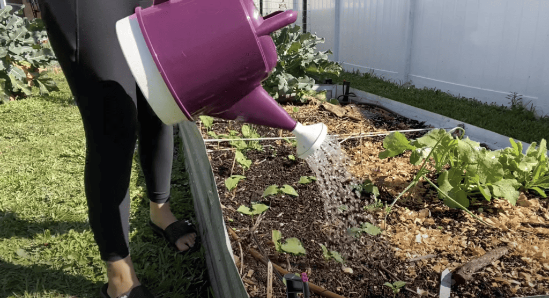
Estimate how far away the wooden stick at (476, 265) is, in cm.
130.0
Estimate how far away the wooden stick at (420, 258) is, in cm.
137.6
